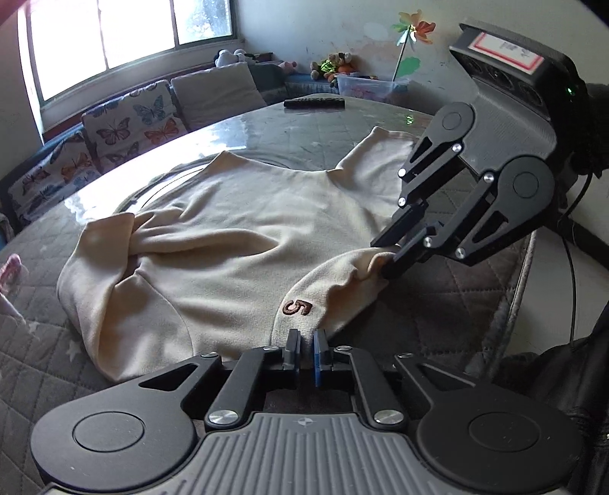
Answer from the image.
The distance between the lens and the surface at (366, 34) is 1.4m.
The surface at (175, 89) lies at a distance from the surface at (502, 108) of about 2.0m.
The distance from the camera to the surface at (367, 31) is 1.4m.
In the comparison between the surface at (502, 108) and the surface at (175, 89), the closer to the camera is the surface at (502, 108).
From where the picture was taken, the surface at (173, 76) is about 1.8m away.
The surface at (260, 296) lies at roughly 0.2m from the camera.
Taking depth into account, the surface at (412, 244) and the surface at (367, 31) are 2.1m apart.
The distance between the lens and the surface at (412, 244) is 0.2m.
